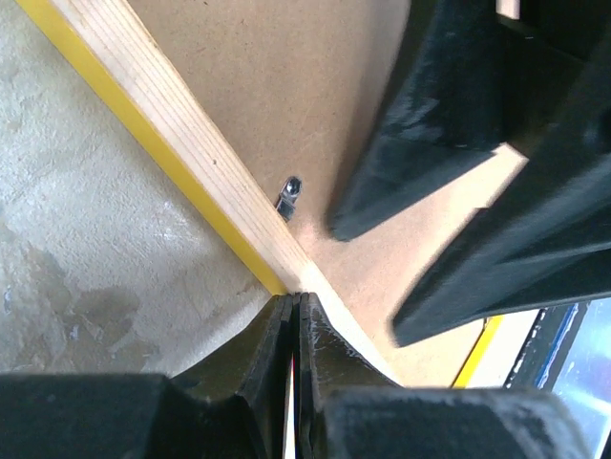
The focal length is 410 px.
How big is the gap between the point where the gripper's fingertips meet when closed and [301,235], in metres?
0.027

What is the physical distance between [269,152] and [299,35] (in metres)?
0.041

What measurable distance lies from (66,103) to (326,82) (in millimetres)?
87

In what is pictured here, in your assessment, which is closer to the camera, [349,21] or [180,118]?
[180,118]

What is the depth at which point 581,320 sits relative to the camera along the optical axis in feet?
1.524

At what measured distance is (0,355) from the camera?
0.108 metres

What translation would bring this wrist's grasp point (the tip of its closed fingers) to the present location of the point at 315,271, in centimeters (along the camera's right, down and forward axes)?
(0.7, -1.1, 0.2)

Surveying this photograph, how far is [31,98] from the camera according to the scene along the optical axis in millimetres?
103

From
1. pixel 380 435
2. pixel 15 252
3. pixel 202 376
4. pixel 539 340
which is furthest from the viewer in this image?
pixel 539 340

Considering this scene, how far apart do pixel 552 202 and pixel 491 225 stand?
1.4cm

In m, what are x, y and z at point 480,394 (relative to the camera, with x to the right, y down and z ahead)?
(0.014, 0.013, 0.032)

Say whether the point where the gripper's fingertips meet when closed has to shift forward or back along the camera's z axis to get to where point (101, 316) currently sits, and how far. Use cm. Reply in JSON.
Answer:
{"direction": "back", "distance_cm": 2.5}

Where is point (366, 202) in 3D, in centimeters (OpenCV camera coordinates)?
(2.3, -1.0, 15.3)

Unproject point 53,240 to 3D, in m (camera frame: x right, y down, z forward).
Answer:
(-0.068, 0.003, 0.112)

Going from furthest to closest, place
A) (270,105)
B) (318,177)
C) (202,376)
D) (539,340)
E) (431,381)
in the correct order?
(539,340), (431,381), (318,177), (270,105), (202,376)

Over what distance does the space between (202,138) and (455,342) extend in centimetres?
21.6

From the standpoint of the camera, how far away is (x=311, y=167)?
156mm

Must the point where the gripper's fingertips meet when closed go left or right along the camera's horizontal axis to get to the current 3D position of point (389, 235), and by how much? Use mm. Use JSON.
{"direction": "right", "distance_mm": 44}

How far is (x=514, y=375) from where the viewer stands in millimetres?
366

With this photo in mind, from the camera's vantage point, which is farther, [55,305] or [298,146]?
[298,146]

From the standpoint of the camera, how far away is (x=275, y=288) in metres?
0.152

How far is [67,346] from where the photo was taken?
0.389 ft

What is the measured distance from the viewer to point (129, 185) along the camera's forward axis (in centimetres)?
12.2

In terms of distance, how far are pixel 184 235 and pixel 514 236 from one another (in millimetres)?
98

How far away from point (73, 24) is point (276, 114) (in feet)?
0.210

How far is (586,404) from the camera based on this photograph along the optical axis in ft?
1.833

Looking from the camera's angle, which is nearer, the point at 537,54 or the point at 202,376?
the point at 202,376
